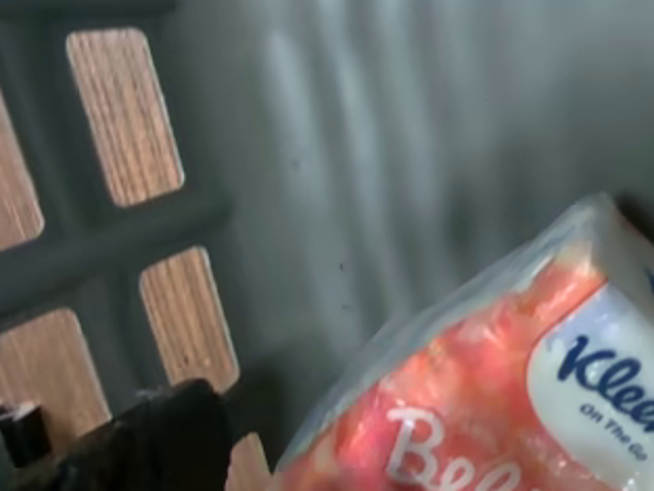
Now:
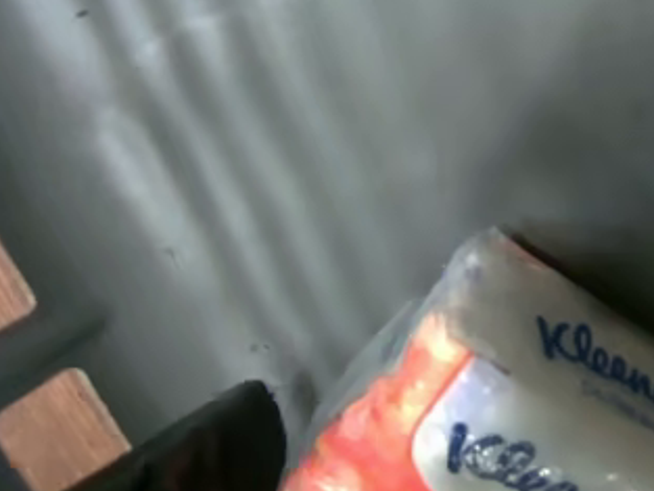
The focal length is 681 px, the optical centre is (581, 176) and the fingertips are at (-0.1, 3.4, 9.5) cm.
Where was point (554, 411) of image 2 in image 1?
out of view
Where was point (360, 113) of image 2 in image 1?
[506, 77]
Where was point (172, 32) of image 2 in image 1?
out of view
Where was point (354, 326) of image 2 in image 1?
[446, 268]
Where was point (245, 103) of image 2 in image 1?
[405, 48]
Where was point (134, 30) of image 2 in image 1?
out of view
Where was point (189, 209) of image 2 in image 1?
[320, 131]
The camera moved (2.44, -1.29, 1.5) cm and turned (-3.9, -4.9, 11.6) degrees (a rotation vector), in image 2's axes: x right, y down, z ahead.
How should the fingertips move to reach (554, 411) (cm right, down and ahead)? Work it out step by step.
Match in image 1: out of view, so can't triangulate
Depth ~ 7.2 cm
Right of the camera = (x - centre x) * depth / focal length = (554 - 581) * 7.2 / 681 = -0.3 cm
Down from the camera = (y - centre y) * depth / focal length = (411 - 176) * 7.2 / 681 = 2.5 cm
Offset = (right, down, depth) - fingertips = (-0.3, 2.5, 7.2) - (-0.1, 3.4, 9.5) = (-0.2, -0.9, -2.3) cm
Is that point where the fingertips would close? maybe
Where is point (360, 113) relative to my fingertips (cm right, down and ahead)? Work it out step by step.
Match in image 1: (506, 77)
Lens distortion: small
Corrected for the turn = (506, 77) rotated by (3.9, 4.9, -11.6) degrees = (541, 42)
Parallax in x = 541 - 360 = 181 px
Pixels from centre = 541 - 581 = -40 px
Depth = (focal length * move right - pixels from centre * move ahead) / parallax = (681 * 2.44 - (-40) * 1.5) / 181 = (1661.64 - (-60)) / 181 = 1721.64 / 181 = 9.5 cm
Right of the camera = (x - centre x) * depth / focal length = (360 - 581) * 9.5 / 681 = -3.1 cm
Down from the camera = (y - centre y) * depth / focal length = (113 - 176) * 9.5 / 681 = -0.9 cm
Offset = (right, down, depth) - fingertips = (-3.1, -0.9, 9.5) - (-0.1, 3.4, 9.5) = (-3.0, -4.3, 0.0) cm
Is that point where the fingertips would close? no
